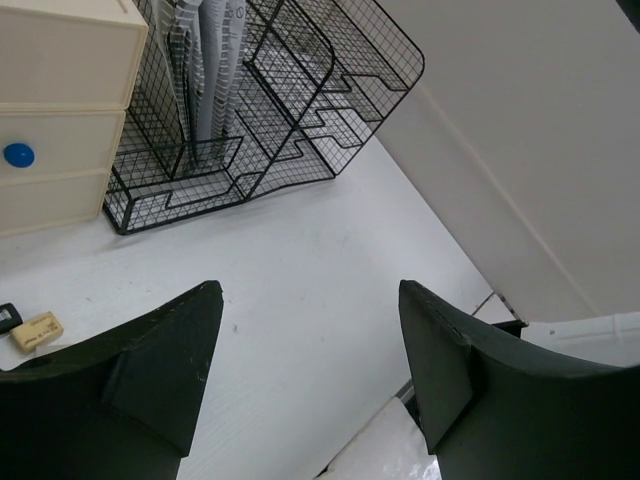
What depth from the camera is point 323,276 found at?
573 millimetres

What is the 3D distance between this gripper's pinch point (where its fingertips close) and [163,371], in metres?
0.065

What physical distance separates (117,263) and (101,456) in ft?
1.289

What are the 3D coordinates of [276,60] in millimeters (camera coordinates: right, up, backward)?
(-98, 391, -822)

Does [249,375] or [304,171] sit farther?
[304,171]

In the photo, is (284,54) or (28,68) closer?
(28,68)

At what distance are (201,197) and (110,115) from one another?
0.209 meters

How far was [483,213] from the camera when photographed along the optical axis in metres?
0.791

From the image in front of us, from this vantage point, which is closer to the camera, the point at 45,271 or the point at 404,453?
the point at 45,271

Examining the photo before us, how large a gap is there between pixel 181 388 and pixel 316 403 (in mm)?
382

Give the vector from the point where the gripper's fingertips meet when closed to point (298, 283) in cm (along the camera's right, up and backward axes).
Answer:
(-2.8, -3.6, -39.2)

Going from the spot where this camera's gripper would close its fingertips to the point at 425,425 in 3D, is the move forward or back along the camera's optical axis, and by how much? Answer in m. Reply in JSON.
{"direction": "back", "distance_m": 0.038}

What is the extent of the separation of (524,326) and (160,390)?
1.672ft

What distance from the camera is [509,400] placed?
0.198 feet

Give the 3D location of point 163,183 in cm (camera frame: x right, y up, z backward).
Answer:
(-20.6, 8.0, -50.5)

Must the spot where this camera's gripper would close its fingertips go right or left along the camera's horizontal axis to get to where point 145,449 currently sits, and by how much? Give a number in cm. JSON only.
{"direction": "left", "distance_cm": 3.4}

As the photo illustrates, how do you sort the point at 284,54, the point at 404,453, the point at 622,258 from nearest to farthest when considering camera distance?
the point at 404,453, the point at 622,258, the point at 284,54

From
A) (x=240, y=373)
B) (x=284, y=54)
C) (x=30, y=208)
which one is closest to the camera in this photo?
(x=30, y=208)

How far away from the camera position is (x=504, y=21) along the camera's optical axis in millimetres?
675

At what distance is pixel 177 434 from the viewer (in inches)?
4.12

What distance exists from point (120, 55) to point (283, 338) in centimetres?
33.7

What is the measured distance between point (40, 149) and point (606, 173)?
30.63 inches

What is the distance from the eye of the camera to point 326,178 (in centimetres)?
70.4

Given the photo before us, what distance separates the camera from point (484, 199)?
30.81 inches

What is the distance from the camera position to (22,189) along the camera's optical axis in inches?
13.33

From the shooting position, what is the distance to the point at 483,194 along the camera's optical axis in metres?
0.781

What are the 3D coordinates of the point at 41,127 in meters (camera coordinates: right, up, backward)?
(-0.216, 0.091, -0.297)
